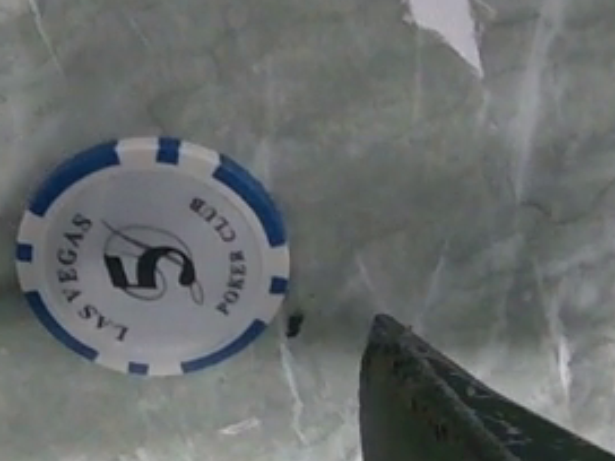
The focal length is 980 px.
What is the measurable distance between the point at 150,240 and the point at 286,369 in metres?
0.032

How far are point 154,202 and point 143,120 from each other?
0.012 m

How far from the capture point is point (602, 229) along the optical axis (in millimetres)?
148

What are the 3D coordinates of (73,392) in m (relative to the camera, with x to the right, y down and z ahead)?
(-0.038, 0.026, 0.156)

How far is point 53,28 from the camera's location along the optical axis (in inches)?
4.93

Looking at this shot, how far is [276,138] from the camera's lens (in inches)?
5.35

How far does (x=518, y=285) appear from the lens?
0.497 feet

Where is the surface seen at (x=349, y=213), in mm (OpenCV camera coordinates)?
(6, -2, 143)

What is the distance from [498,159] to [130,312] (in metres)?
0.059

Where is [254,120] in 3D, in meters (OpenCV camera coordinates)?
(-0.008, -0.015, 0.134)

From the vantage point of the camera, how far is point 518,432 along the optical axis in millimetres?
99

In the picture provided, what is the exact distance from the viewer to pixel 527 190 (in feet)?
0.470

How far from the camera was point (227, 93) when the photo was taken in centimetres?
13.2

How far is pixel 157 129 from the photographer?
13.4 centimetres

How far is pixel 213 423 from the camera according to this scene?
16.2 cm

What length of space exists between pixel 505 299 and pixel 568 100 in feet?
0.107
